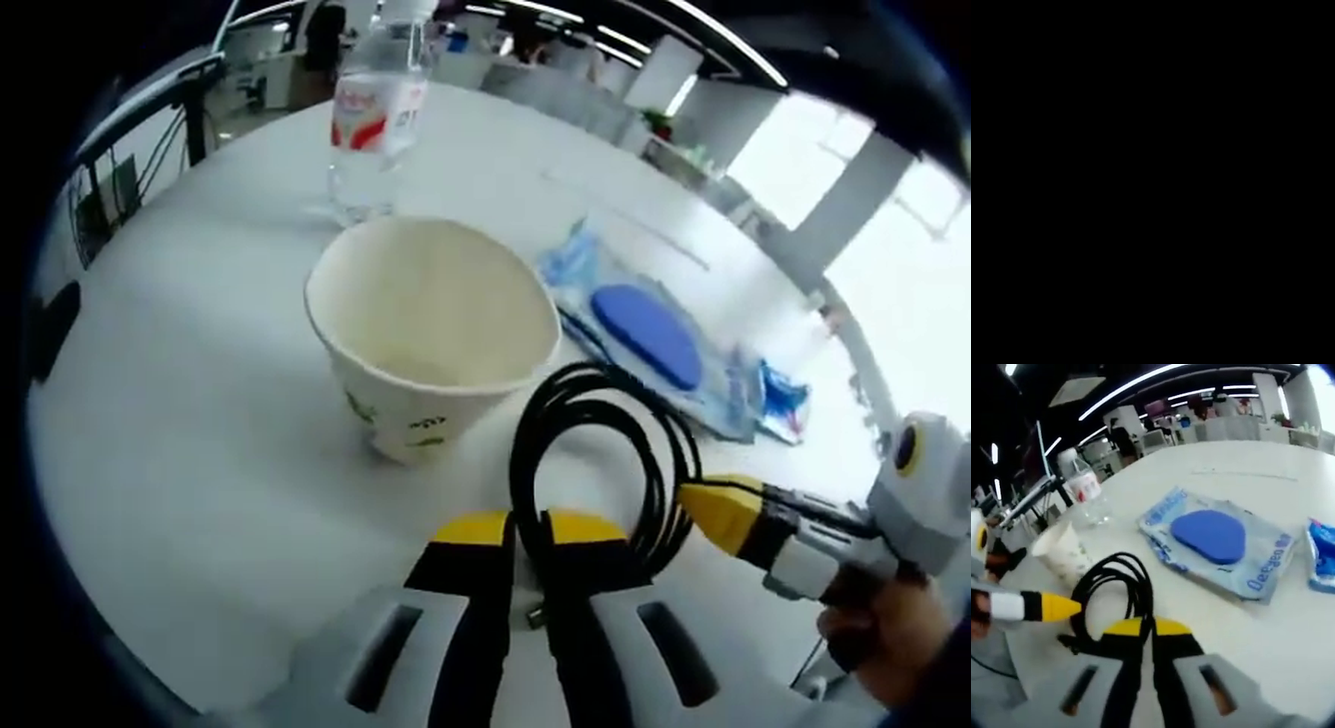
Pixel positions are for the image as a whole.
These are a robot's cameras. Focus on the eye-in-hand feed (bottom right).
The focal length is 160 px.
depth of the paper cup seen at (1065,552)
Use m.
Looks like 0.163 m.

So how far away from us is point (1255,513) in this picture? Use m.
0.201 m.

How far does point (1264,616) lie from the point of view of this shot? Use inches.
4.0 in or so.

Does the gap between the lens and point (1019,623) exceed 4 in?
yep

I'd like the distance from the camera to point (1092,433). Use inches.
Approximately 168.0 in.

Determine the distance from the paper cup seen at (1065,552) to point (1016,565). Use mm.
About 398 mm apart.

